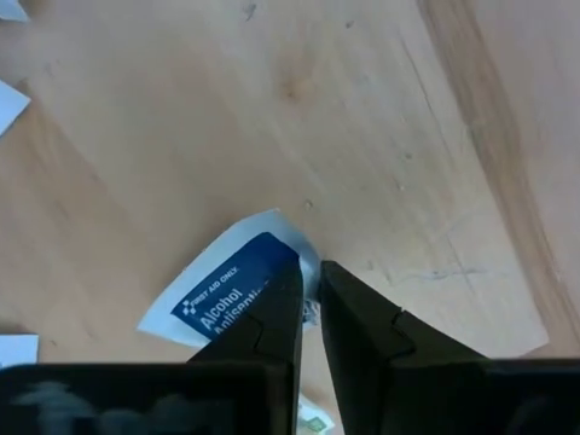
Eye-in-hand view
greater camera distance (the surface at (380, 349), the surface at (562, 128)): surface at (562, 128)
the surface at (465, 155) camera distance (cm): 10.0
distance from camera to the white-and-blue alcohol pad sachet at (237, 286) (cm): 10.4
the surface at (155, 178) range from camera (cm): 9.7
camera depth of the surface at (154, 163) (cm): 9.5
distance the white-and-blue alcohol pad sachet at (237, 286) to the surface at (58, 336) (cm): 5.5
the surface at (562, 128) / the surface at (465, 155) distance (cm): 2.5
